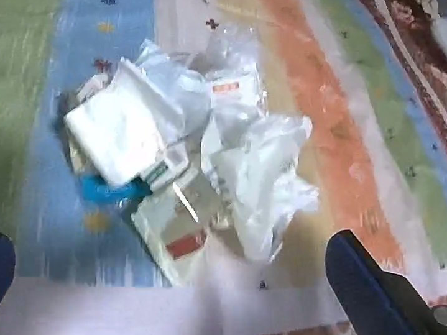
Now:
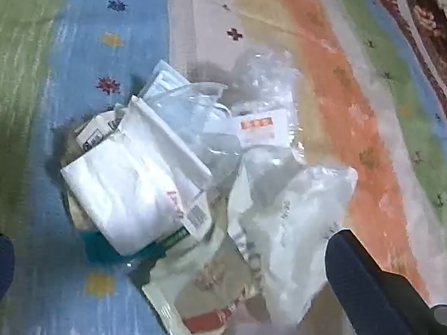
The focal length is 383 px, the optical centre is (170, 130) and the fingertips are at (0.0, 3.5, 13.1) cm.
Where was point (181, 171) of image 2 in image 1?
[161, 116]
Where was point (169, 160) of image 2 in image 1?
[151, 108]
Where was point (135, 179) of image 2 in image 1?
[123, 122]
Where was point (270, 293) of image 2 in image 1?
[239, 220]
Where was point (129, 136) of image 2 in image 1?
[119, 88]
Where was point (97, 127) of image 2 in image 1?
[94, 85]
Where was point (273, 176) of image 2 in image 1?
[239, 127]
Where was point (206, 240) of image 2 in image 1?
[183, 174]
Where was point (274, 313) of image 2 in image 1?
[244, 239]
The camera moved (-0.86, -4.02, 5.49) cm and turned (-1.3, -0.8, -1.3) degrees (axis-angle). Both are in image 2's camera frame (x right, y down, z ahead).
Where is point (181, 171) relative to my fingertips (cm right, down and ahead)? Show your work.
Same point in image 1: (161, 116)
Lens distortion: small
With the camera's turn undone = (161, 116) rotated by (1.3, 0.8, 1.3) degrees = (167, 107)
Shift in y = 107 - 171 = -64 px
Pixels from centre = 107 - 130 = -23 px
Depth = (focal length × move down - pixels from centre × move ahead) / shift = (383 × (-4.02) - (-23) × 5.49) / (-64) = (-1539.66 - (-126.27)) / (-64) = -1413.39 / (-64) = 22.1 cm
Right of the camera = (x - centre x) × depth / focal length = (181 - 170) × 22.1 / 383 = 0.6 cm
Down from the camera = (y - centre y) × depth / focal length = (171 - 130) × 22.1 / 383 = 2.4 cm
Offset = (right, down, depth) - fingertips = (0.6, 2.4, 22.1) - (0.0, 3.5, 13.1) = (0.6, -1.1, 9.0) cm
Is that point where the fingertips would close? no
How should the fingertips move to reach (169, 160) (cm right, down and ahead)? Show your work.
Same point in image 1: (151, 108)
Lens distortion: small
With the camera's turn undone = (151, 108) rotated by (1.3, 0.8, 1.3) degrees = (157, 99)
Shift in y = 99 - 160 = -61 px
Pixels from centre = 99 - 130 = -31 px
Depth = (focal length × move down - pixels from centre × move ahead) / shift = (383 × (-4.02) - (-31) × 5.49) / (-61) = (-1539.66 - (-170.19)) / (-61) = -1369.47 / (-61) = 22.5 cm
Right of the camera = (x - centre x) × depth / focal length = (169 - 170) × 22.5 / 383 = -0.1 cm
Down from the camera = (y - centre y) × depth / focal length = (160 - 130) × 22.5 / 383 = 1.8 cm
Offset = (right, down, depth) - fingertips = (-0.1, 1.8, 22.5) - (0.0, 3.5, 13.1) = (-0.1, -1.7, 9.4) cm
Is that point where the fingertips would close? no
